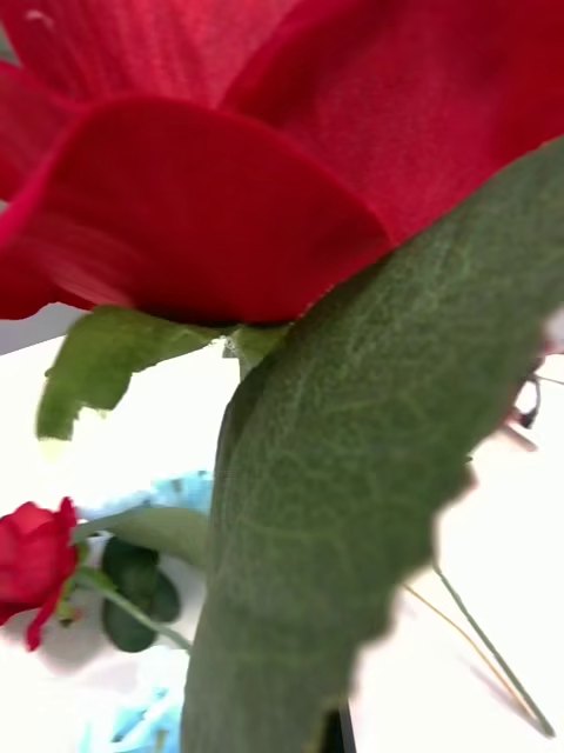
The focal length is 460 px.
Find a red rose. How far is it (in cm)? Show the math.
Location: (35, 555)
Endpoints: (38, 507), (38, 645)
Span in pixels = 645 − 507 = 138 px
Actual span ≈ 8.7 cm
Depth = focal length × actual span ÷ span in pixels = 460 × 8.7 ÷ 138 = 29.0 cm
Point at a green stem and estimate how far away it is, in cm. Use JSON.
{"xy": [546, 727], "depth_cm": 34.9}
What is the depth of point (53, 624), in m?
0.324
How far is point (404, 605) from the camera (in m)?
0.397
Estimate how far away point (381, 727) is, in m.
0.322
